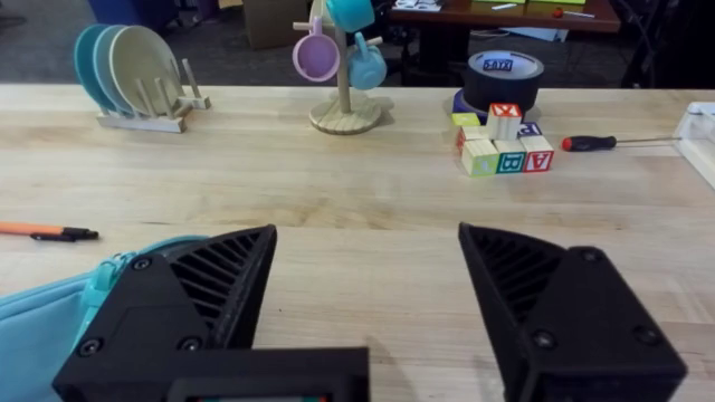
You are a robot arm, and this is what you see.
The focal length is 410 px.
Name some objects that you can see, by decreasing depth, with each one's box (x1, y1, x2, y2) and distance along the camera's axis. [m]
wooden mug tree: [293, 0, 382, 135]; 0.556 m
blue mug: [349, 32, 388, 90]; 0.527 m
cream plate: [109, 26, 180, 114]; 0.524 m
teal plate: [74, 25, 116, 111]; 0.502 m
wooden alphabet block: [451, 113, 482, 126]; 0.502 m
black tape roll: [464, 51, 544, 113]; 0.496 m
purple mug: [293, 17, 340, 82]; 0.494 m
teal plate: [93, 25, 133, 113]; 0.494 m
red black screwdriver: [562, 136, 680, 152]; 0.487 m
wooden alphabet block: [518, 122, 543, 137]; 0.479 m
wooden alphabet block: [456, 126, 488, 157]; 0.474 m
wooden alphabet block: [486, 104, 522, 141]; 0.449 m
wooden alphabet block: [519, 136, 554, 173]; 0.448 m
wooden alphabet block: [494, 140, 526, 174]; 0.446 m
wooden alphabet block: [461, 140, 499, 176]; 0.445 m
orange pen: [0, 222, 98, 242]; 0.400 m

